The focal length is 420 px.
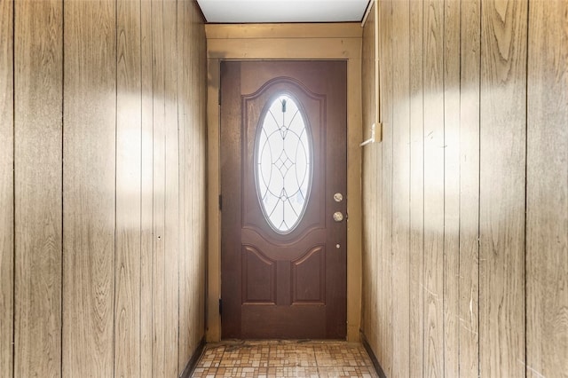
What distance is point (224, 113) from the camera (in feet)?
10.6

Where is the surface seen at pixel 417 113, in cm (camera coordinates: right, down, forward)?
(58, -33, 185)

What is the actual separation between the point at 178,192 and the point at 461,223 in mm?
1596

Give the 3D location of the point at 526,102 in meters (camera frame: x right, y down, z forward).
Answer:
(0.58, -0.21, 1.01)

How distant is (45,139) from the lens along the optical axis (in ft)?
3.63

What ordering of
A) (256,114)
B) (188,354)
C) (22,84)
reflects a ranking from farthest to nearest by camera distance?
1. (256,114)
2. (188,354)
3. (22,84)

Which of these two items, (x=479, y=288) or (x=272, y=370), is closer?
(x=479, y=288)

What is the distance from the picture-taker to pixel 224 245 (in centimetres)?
325

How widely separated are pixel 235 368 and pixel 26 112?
2.22 meters

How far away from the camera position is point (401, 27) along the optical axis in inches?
82.4

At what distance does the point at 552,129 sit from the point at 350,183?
2.33 m

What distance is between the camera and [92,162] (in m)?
1.35

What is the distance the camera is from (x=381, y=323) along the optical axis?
2.60 meters

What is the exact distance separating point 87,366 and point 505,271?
1273 millimetres

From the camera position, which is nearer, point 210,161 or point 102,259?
point 102,259

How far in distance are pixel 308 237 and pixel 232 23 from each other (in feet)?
5.69

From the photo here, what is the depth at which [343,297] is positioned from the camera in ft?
10.6

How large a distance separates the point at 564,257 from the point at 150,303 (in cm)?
164

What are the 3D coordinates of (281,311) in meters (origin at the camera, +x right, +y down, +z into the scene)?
(-0.02, 0.94, 3.24)

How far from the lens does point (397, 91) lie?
7.14ft

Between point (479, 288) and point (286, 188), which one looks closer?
point (479, 288)

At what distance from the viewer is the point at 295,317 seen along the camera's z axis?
3.24 metres

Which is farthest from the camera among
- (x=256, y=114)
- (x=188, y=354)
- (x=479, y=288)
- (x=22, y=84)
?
(x=256, y=114)
